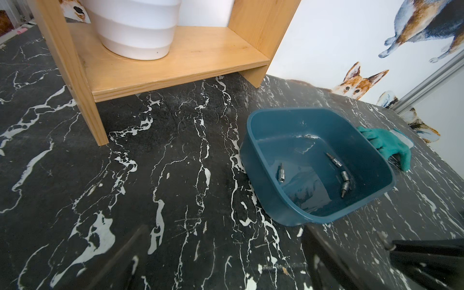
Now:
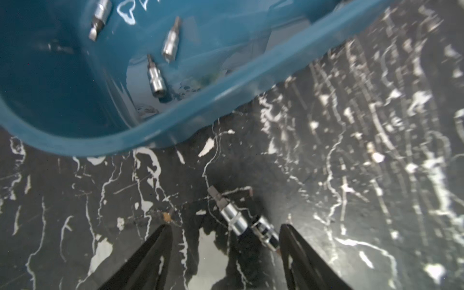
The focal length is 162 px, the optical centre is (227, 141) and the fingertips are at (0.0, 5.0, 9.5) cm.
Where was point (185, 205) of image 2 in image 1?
[294, 265]
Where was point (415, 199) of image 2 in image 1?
out of view
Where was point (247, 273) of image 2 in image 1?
out of view
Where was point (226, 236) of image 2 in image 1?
out of view
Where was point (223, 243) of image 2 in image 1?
out of view
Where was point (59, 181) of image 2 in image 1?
[223, 230]
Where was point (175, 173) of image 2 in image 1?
[286, 243]
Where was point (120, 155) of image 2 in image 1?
[257, 224]
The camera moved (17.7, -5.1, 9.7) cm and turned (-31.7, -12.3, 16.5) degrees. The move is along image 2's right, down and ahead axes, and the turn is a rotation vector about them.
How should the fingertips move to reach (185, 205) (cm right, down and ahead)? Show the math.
Same point in image 1: (294, 265)
Lens distortion: small
Without the rotation = (294, 265) rotated by (31.7, 12.3, -16.5) degrees = (340, 140)
Shift in x = 340 - 185 = 155 px
Pixels from centre = 340 - 227 = 113 px
Depth = (focal length * move right - pixels from centre * move ahead) / shift = (162 * 17.7 - 113 * 9.7) / 155 = (2867.4 - 1096.1) / 155 = 1771.3 / 155 = 11.4 cm
Right of the camera ~ -2.9 cm
Down from the camera ~ 4.2 cm
From the fingertips = (right, down, depth) - fingertips = (-2.9, 4.2, 11.4) - (0.0, 5.0, 9.5) = (-2.9, -0.8, 1.9) cm
Between the fingers? no
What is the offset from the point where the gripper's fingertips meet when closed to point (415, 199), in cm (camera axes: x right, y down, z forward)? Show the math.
Same point in image 1: out of view, so can't triangulate
Estimated depth ~ 11.0 cm
Right of the camera ~ 12.8 cm
Down from the camera ~ 3.7 cm
From the fingertips = (right, down, depth) - fingertips = (12.8, 3.7, 11.0) - (0.0, 5.0, 9.5) = (12.8, -1.3, 1.5) cm
Between the fingers? no
